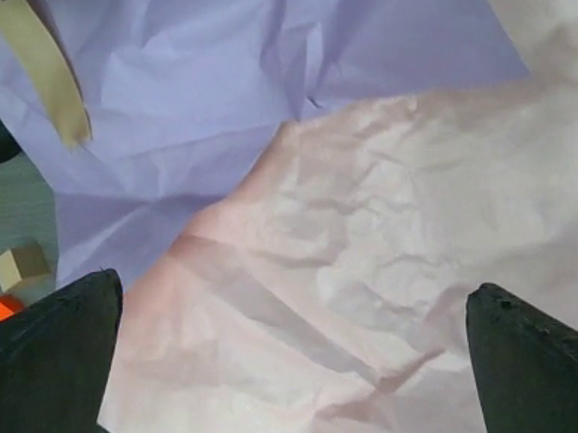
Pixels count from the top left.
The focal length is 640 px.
point-to-point distance the surface at (441, 179)–the surface at (141, 359) (centimeters) = 23.7
larger camera distance the surface at (37, 325) or the surface at (287, 84) = surface at (287, 84)
camera depth of the surface at (231, 392) (centimeters) = 38.6
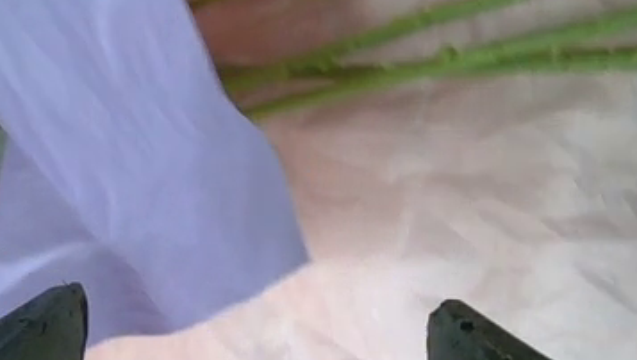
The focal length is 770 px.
point-to-point distance the surface at (231, 0)–the surface at (427, 191) (centimeters) = 8.9
larger camera distance the surface at (300, 284) or the surface at (602, 166) = surface at (300, 284)
camera depth of the surface at (341, 328) (centimeters) = 25.4
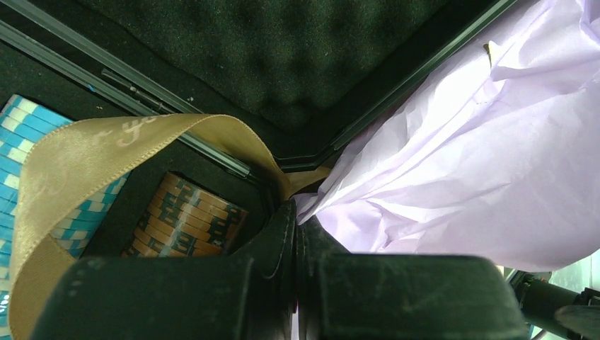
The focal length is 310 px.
point-to-point distance the surface at (448, 19)–the surface at (144, 244) (centimeters) = 14.5
larger camera distance the surface at (124, 58) or the surface at (288, 132) = surface at (288, 132)
camera depth of the surface at (348, 121) (centimeters) = 13.5
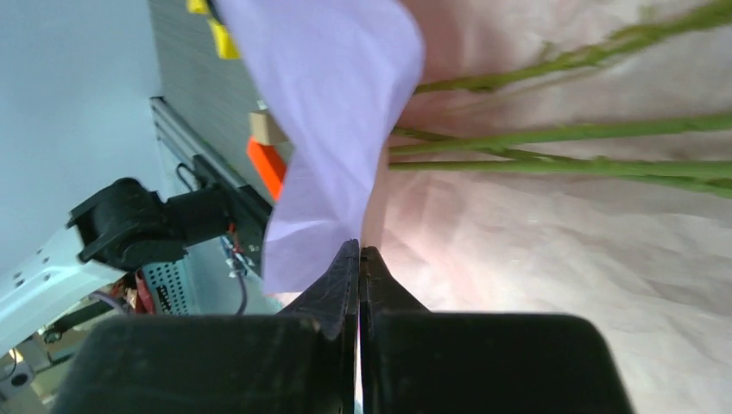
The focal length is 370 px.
point-to-point distance the surface at (401, 303)–the surface at (200, 108) (centimeters) = 45.9
larger camera distance the surface at (401, 303) or the surface at (570, 196) = surface at (570, 196)
camera depth of the surface at (200, 108) (centimeters) = 46.3
